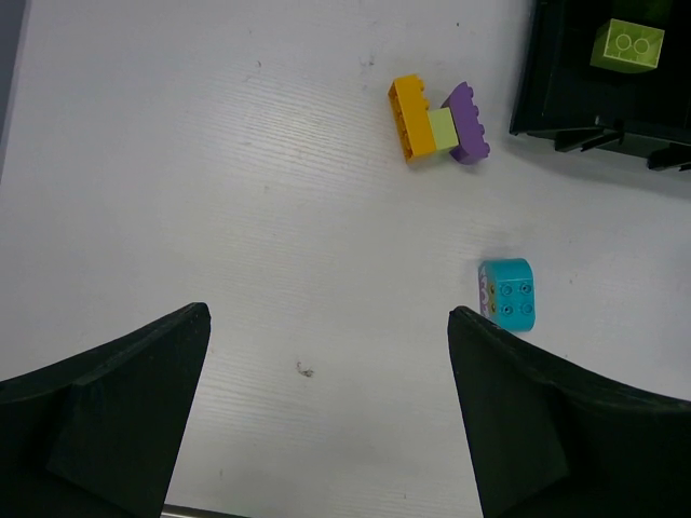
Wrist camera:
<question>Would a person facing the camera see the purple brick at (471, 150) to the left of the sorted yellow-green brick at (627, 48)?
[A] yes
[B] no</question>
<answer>B</answer>
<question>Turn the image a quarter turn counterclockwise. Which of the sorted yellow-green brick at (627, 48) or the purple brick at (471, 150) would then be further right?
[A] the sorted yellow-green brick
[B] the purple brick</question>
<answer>B</answer>
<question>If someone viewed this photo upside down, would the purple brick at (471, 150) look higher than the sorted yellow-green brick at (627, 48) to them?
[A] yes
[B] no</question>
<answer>A</answer>
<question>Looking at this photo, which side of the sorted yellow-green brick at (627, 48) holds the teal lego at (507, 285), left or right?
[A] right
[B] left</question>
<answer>B</answer>
